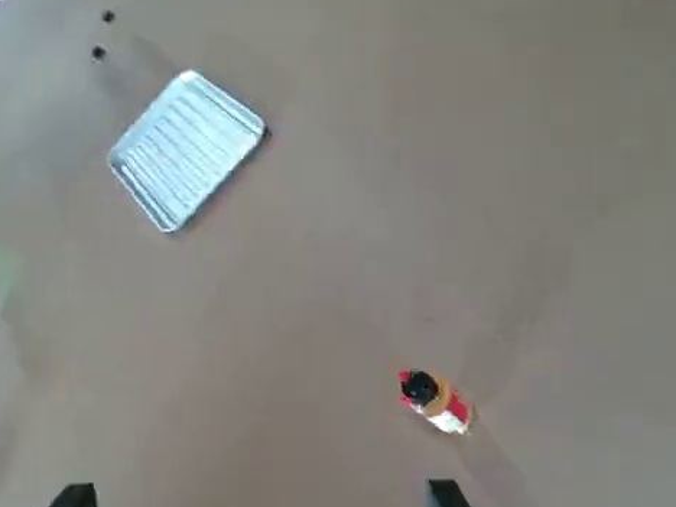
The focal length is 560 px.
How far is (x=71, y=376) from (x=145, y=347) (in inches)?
5.02

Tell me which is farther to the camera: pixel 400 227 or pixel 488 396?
pixel 400 227

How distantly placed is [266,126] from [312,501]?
0.480m

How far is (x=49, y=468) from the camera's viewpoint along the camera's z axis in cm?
64.2

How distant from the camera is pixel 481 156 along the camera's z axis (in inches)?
22.87

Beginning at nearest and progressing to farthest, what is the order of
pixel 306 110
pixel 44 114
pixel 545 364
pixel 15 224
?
1. pixel 545 364
2. pixel 306 110
3. pixel 15 224
4. pixel 44 114

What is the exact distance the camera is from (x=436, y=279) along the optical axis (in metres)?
0.538

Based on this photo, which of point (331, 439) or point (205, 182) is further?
point (205, 182)

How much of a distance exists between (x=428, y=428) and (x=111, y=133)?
735 millimetres

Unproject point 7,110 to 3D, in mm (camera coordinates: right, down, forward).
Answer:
(-713, -310, 1174)

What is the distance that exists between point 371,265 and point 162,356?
0.904 ft

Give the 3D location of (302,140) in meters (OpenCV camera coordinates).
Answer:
(-0.045, -0.141, 0.710)

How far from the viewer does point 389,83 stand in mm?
688

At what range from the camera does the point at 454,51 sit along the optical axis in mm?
665

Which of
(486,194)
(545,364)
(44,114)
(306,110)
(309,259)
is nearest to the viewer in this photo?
(545,364)

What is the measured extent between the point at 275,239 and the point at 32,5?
3.879ft

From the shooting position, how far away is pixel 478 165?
578mm

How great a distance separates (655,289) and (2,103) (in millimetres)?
1294

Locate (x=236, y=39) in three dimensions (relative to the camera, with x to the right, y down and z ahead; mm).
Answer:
(-160, -334, 885)

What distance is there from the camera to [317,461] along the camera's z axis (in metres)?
0.502

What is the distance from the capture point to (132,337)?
0.684 m

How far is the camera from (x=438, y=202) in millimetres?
578

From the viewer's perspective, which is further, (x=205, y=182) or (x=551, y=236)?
(x=205, y=182)
